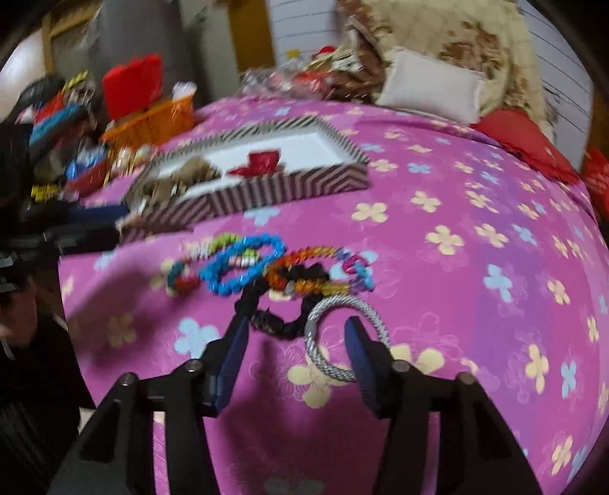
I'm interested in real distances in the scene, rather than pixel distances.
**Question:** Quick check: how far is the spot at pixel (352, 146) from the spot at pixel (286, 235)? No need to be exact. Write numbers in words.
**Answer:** sixteen centimetres

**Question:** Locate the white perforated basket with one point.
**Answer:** not visible

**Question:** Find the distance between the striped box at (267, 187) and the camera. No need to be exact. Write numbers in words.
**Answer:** twenty-four centimetres

